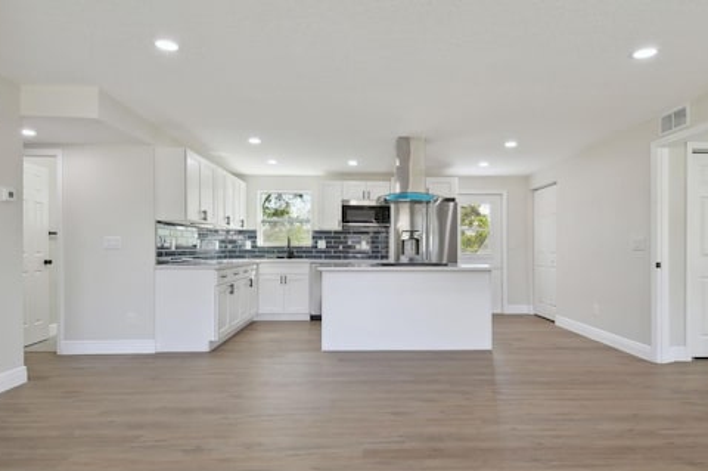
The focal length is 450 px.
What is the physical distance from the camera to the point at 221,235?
278 inches

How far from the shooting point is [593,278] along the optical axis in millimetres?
5350

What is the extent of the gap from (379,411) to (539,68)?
263cm

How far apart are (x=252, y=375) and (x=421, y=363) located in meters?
1.54

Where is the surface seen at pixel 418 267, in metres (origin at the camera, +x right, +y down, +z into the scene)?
(0.68, 0.35, 4.64)

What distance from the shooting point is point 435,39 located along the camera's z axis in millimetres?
2768

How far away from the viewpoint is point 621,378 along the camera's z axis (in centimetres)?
363

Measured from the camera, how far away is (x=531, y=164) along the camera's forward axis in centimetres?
669

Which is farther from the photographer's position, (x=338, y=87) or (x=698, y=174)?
(x=698, y=174)

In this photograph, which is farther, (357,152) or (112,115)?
(357,152)

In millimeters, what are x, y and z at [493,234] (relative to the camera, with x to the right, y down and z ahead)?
(2441, -17, 7711)

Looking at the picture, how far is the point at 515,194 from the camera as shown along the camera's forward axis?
25.2 ft

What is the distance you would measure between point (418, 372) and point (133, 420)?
2213mm

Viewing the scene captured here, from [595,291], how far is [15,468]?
18.3ft

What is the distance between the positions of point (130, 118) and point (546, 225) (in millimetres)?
6048

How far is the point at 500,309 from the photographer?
25.0 feet

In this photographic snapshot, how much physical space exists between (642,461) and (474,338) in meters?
2.46

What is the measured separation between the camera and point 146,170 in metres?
4.77

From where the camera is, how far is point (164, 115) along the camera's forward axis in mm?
4465

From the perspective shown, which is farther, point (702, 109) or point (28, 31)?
point (702, 109)

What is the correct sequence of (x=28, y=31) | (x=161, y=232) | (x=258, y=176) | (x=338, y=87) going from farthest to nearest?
1. (x=258, y=176)
2. (x=161, y=232)
3. (x=338, y=87)
4. (x=28, y=31)

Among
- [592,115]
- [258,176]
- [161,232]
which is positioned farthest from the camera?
[258,176]

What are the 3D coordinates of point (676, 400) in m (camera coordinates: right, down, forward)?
(2.32, 1.19, 3.08)
